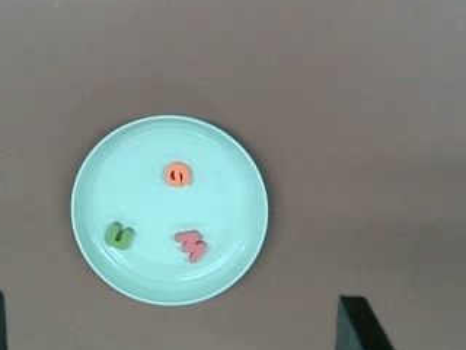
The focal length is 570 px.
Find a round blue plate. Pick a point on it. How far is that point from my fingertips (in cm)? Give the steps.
Where the fingertips would meet: pixel (176, 308), depth ≈ 16.4 cm
Round blue plate: pixel (124, 191), depth ≈ 58.4 cm
Ahead = object depth - fingertip depth = 58.4 - 16.4 = 42.0 cm
Right of the fingertips ≈ -8.1 cm
Down from the fingertips ≈ 3.2 cm
Straight-line distance = √(ahead² + right² + down²) = √(42.0² + (-8.1)² + 3.2²) = 42.9 cm
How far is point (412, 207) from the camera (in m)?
0.580
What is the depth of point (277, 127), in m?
0.575
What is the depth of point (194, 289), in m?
0.586
